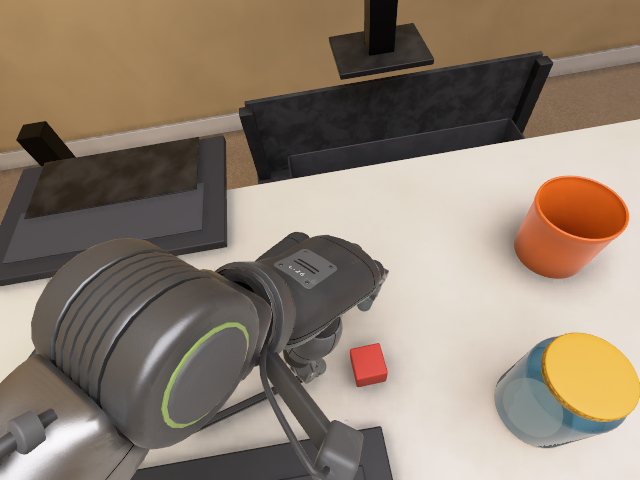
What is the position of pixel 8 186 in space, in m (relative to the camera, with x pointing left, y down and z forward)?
(1.438, -0.247, 1.774)

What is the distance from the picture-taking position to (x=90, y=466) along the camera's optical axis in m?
0.138

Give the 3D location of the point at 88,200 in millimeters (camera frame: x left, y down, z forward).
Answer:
(349, -60, 580)

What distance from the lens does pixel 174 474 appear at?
0.371 metres

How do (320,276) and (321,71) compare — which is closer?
(320,276)

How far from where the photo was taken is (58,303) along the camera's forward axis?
0.157 meters

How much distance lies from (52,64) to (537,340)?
1848mm

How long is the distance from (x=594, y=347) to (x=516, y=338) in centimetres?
13.2

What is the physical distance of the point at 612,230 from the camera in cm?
42.0

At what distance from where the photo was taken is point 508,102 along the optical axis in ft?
3.057

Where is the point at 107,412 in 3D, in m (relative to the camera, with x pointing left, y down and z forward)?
(0.080, 0.065, 0.145)

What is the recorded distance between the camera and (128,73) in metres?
1.567

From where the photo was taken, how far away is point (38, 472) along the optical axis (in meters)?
0.128

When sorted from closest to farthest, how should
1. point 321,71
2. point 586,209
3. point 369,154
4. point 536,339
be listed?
point 536,339 → point 586,209 → point 369,154 → point 321,71

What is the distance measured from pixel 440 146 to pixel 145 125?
1423 mm

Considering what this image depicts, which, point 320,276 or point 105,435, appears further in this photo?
point 320,276

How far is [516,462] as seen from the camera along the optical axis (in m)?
0.364

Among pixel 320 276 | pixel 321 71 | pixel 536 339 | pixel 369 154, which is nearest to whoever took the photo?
pixel 320 276

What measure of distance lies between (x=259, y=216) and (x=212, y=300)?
0.413m

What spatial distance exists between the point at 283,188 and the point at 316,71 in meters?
1.277

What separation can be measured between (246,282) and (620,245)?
0.494 metres

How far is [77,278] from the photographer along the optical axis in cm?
16.0

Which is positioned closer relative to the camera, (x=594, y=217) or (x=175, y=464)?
(x=175, y=464)
